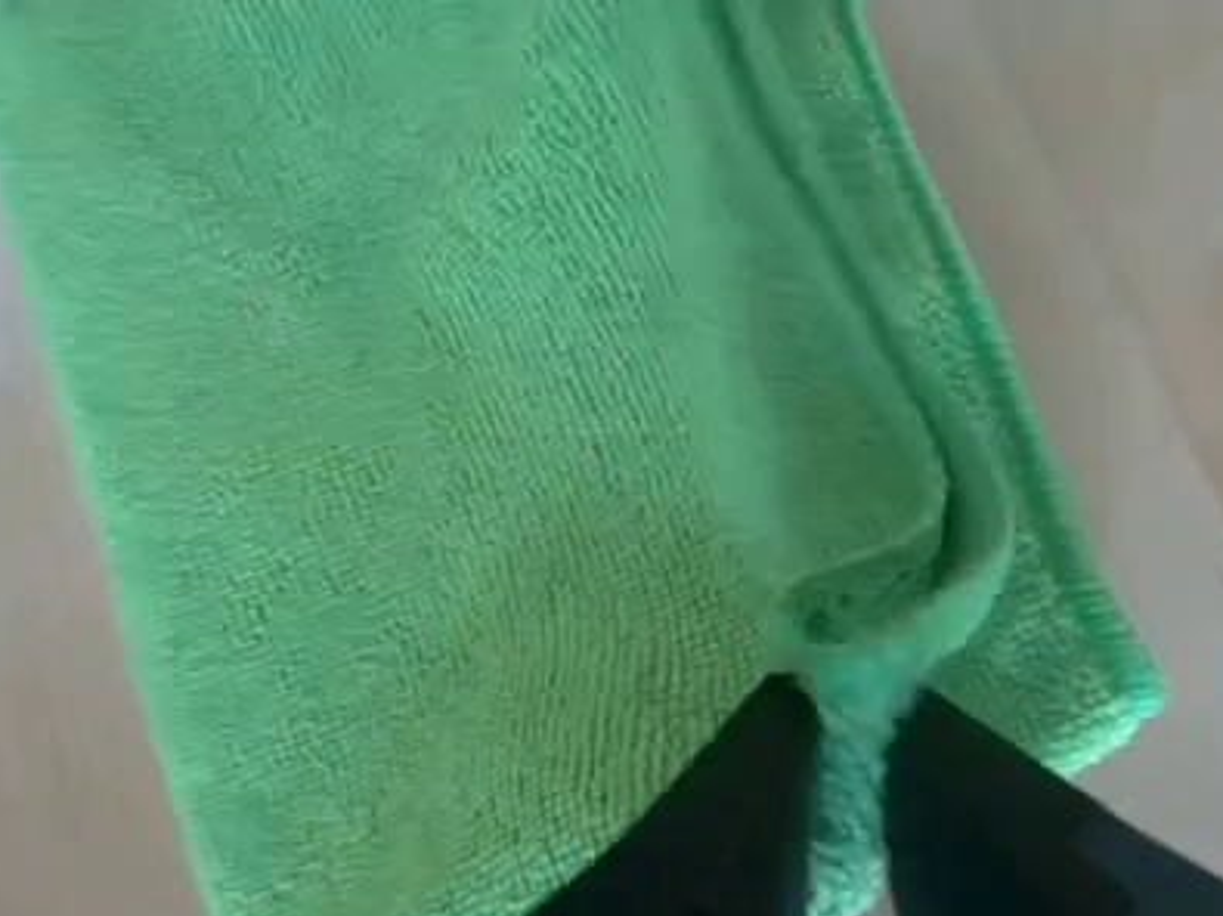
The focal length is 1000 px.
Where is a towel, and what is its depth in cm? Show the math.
Location: (462, 465)
Edges: (107, 550), (982, 290)
Apparent size = √((982 − 107)² + (550 − 290)²) = 913 px
True size ≈ 15.4 cm
Depth = focal length × true size / apparent size = 1000 × 15.4 / 913 = 16.9 cm
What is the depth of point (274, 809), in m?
0.16
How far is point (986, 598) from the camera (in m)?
0.15
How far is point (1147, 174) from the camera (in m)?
0.16
